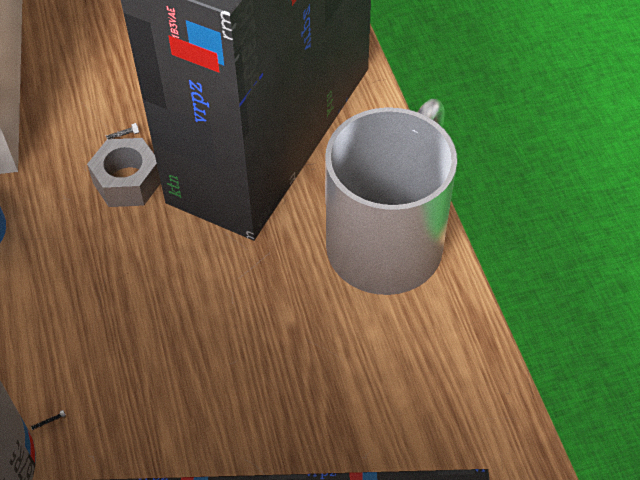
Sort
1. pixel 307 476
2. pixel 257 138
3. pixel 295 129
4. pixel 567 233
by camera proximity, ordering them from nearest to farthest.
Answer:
pixel 307 476 → pixel 257 138 → pixel 295 129 → pixel 567 233

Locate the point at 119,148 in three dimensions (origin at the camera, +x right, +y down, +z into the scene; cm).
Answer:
(-12.6, -5.8, 65.1)

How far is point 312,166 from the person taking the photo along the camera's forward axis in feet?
2.188

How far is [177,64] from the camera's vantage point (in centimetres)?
53.0

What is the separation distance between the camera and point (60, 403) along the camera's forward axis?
573mm

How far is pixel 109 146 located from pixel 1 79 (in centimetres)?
8.0

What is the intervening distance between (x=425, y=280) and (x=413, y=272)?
20 mm

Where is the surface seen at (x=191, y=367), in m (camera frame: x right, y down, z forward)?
(-0.073, 0.072, 0.585)

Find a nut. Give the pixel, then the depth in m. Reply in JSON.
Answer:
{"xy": [118, 160], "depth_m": 0.659}

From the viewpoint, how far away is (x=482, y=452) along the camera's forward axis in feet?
1.818

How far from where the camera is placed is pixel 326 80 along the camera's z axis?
642mm

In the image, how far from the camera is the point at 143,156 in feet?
2.121

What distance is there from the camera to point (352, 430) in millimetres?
562

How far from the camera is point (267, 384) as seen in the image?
1.898 feet

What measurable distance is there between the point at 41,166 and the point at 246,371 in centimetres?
20.3

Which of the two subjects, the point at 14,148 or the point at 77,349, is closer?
the point at 77,349

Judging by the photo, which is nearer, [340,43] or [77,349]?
[77,349]

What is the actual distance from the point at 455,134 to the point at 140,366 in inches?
49.82
